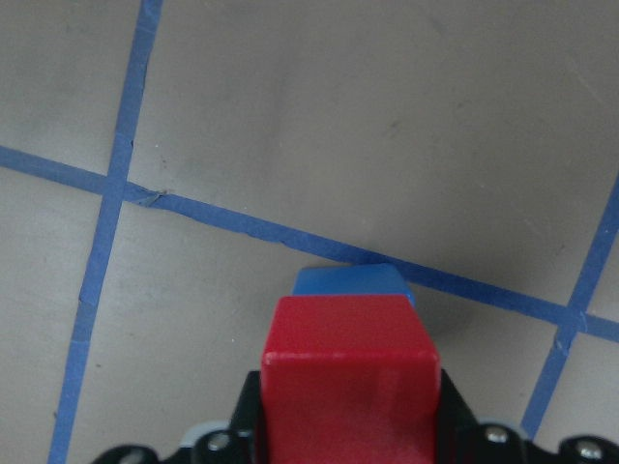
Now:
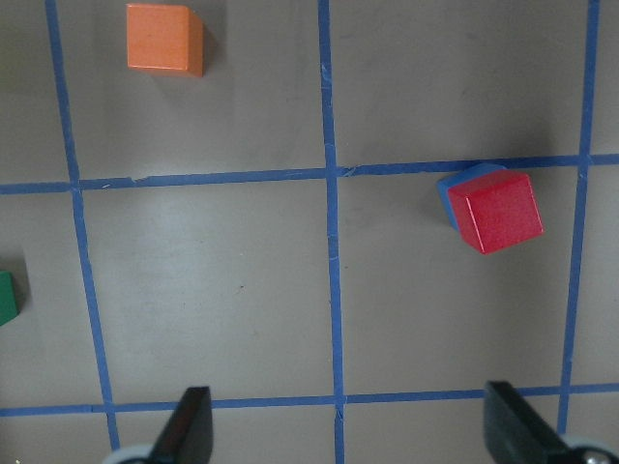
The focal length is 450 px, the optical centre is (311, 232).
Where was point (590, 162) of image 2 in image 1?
[582, 327]
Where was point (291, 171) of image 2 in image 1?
[42, 161]
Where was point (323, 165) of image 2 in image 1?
[103, 171]
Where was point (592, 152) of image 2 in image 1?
[591, 310]
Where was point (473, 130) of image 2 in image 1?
[392, 199]
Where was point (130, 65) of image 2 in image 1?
out of view
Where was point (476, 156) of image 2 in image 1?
[383, 247]
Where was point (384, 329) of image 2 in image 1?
out of view
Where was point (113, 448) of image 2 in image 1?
out of view
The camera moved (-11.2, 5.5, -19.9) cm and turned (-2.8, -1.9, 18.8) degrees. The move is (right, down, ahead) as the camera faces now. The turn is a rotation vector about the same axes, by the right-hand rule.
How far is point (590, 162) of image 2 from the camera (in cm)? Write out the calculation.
In image 1: (582, 327)
Lens distortion: small
Corrected for the turn = (582, 327) rotated by (2.8, 1.9, -18.8) degrees = (614, 210)
Disparity in y = 210 - 162 = 48 px
Pixels from centre = 210 - 232 = -22 px
Depth = (focal length × move down - pixels from centre × move ahead) / disparity = (450 × 5.5 - (-22) × (-19.9)) / 48 = (2475 - 437.8) / 48 = 2037.2 / 48 = 42.4 cm
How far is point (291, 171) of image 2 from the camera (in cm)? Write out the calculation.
In image 1: (42, 161)
Lens distortion: small
Corrected for the turn = (42, 161) rotated by (2.8, 1.9, -18.8) degrees = (49, 227)
Disparity in x = 49 - 291 = -242 px
Pixels from centre = 49 - 311 = -262 px
Depth = (focal length × move right - pixels from centre × move ahead) / disparity = (450 × (-11.2) - (-262) × (-19.9)) / (-242) = (-5040 - 5213.8) / (-242) = -10253.8 / (-242) = 42.4 cm
